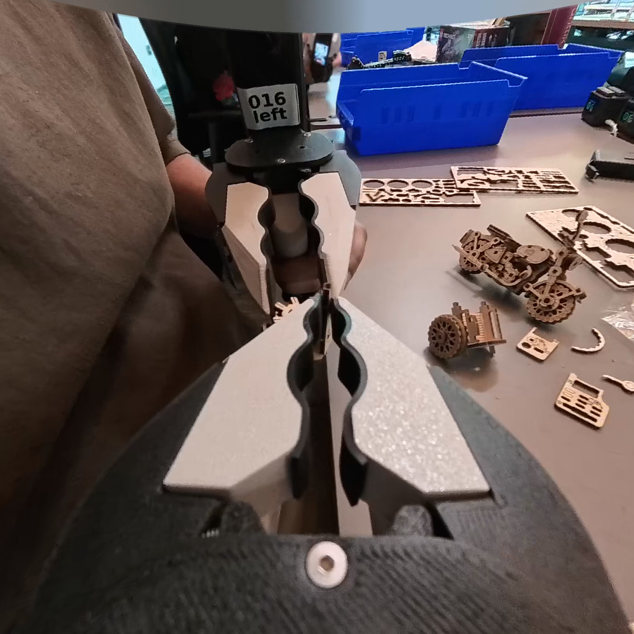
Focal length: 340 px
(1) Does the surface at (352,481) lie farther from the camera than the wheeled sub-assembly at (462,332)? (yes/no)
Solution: No
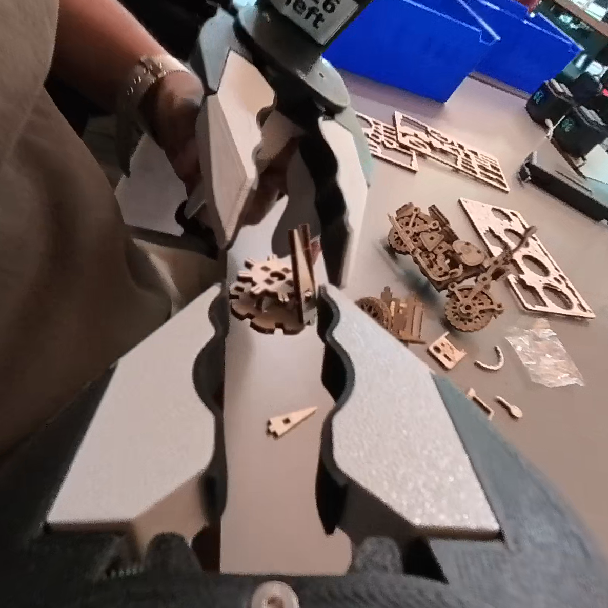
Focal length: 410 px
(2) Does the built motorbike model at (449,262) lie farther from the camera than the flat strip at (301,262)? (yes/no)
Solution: Yes
